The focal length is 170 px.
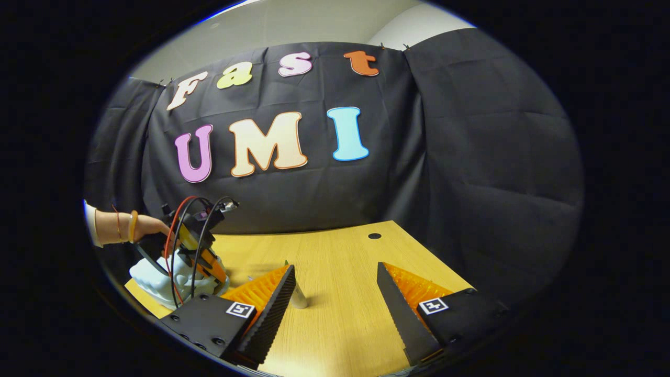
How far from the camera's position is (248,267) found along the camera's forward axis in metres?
0.501

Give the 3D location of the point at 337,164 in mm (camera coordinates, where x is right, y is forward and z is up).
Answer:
(11, 779, 155)

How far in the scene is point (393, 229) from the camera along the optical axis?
75.3cm

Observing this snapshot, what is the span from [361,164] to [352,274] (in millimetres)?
556

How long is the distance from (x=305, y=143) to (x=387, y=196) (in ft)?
1.650

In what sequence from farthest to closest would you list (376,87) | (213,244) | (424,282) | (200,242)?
(376,87)
(213,244)
(200,242)
(424,282)

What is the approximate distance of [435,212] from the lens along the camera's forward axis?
82.3 cm

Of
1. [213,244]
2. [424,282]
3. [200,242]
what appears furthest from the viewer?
[213,244]

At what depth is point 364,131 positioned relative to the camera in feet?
2.540

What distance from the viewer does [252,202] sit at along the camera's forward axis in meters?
0.746

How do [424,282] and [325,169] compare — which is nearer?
[424,282]

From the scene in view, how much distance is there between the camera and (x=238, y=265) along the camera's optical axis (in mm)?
503

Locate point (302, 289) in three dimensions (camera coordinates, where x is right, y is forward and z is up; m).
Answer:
(-0.094, 0.397, -0.308)

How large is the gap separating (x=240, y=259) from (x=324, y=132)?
742 millimetres

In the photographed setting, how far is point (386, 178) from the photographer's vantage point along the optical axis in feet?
2.702

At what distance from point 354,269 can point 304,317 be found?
0.245 meters

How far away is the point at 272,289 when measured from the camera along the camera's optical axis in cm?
9.7

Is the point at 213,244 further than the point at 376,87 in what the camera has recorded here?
No

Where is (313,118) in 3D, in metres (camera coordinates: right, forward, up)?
(-0.107, 0.743, 0.420)

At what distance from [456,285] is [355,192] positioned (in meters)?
0.633

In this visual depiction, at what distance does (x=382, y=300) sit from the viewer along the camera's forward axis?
1.074ft

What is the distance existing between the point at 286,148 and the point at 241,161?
231 mm

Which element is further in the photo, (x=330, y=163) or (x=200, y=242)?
(x=330, y=163)
